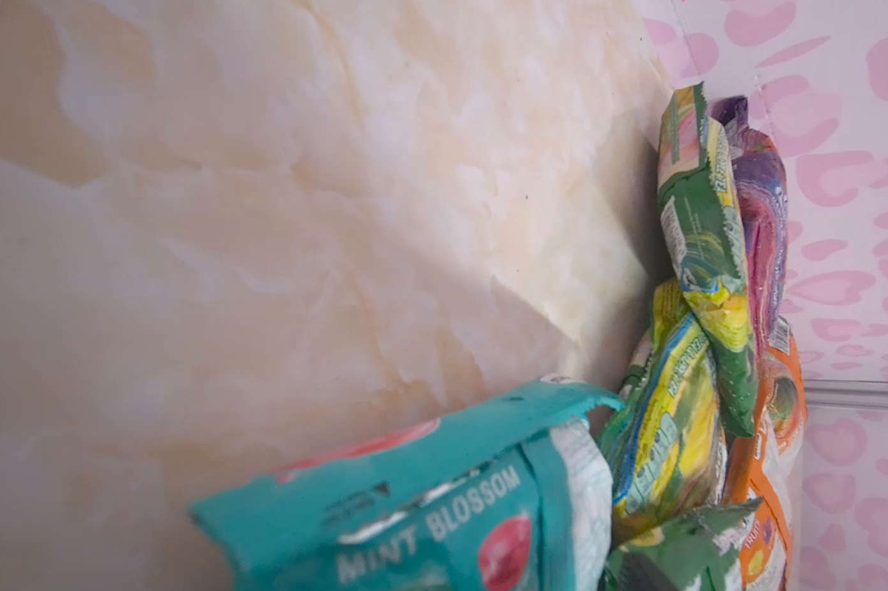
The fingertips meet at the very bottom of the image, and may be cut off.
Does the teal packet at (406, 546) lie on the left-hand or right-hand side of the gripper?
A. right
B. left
B.
